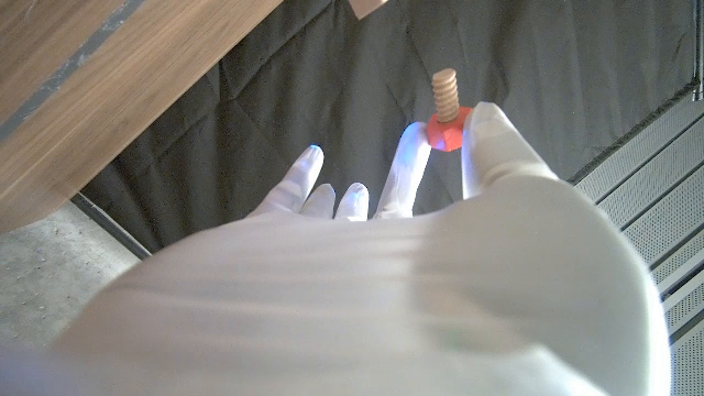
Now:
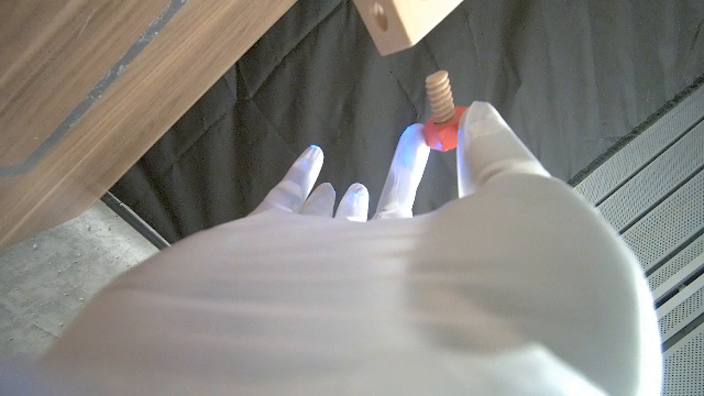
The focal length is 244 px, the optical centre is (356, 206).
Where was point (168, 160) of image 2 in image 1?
[146, 160]
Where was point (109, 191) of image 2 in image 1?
[80, 192]
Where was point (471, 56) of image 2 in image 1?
[460, 63]
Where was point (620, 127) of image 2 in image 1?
[606, 137]
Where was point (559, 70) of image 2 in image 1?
[546, 79]
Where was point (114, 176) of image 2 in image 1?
[86, 176]
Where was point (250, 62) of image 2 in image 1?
[234, 61]
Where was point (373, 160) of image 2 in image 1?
[361, 164]
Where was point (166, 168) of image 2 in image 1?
[143, 169]
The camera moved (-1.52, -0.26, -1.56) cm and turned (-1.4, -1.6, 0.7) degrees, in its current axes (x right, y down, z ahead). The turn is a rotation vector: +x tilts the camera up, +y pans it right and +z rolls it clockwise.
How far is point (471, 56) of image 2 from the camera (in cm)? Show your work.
In image 1: (460, 63)
Lens distortion: small, but non-square pixels can throw off triangulation
Estimated depth ≈ 58.4 cm
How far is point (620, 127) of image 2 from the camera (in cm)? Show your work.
In image 1: (606, 137)
Lens distortion: small
Without the rotation = (606, 137) rotated by (1.4, 1.6, -0.7) degrees = (621, 125)
Shift in y = 125 - 127 = -2 px, too small to triangulate
Estimated depth ≈ 72.9 cm
